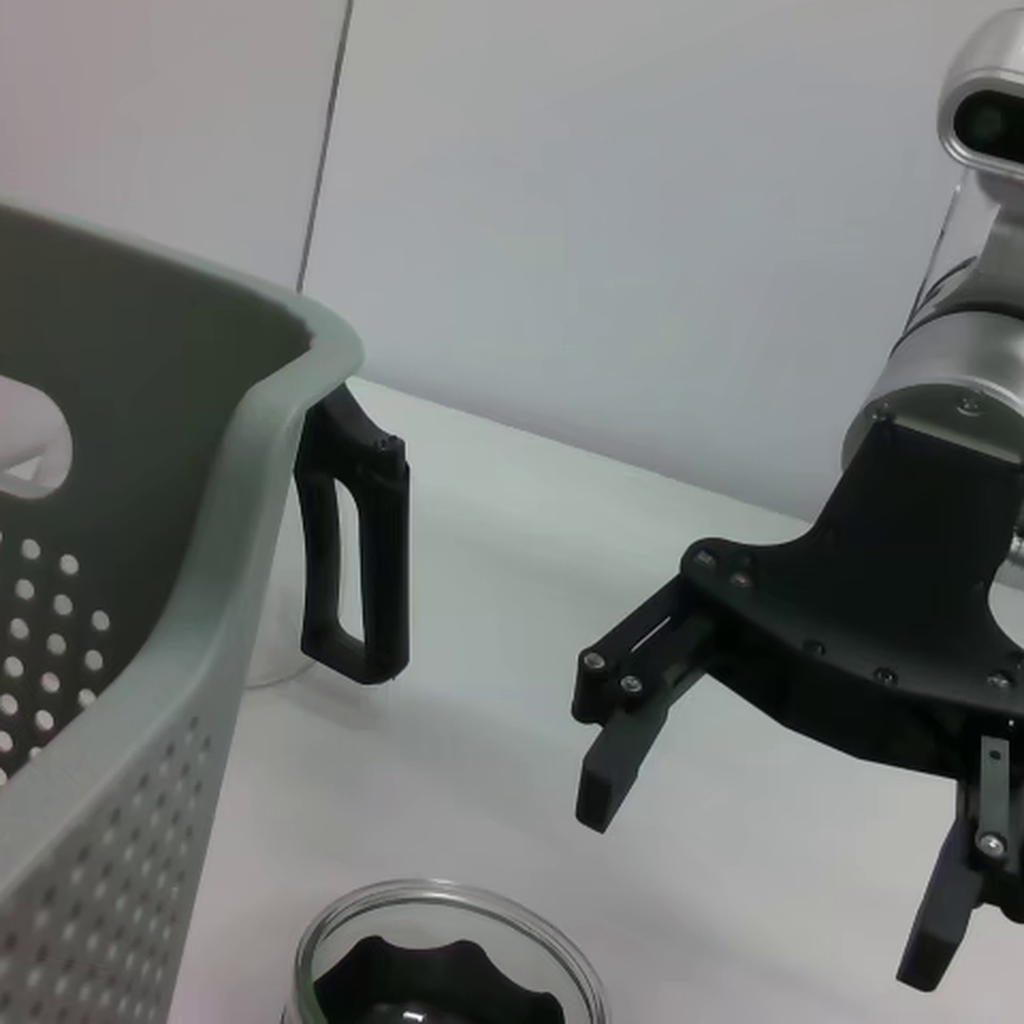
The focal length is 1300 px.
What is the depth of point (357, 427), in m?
0.444
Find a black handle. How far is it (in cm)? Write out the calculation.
Location: (344, 449)
Edges: (352, 397), (352, 679)
Apparent size = 679 - 397 = 282 px
Actual size ~ 10.2 cm
Depth = focal length * actual size / apparent size = 1300 * 10.2 / 282 = 47.0 cm
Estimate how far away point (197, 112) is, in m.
0.674
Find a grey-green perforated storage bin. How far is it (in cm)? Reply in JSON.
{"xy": [45, 649], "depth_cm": 29.9}
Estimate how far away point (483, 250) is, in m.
0.836
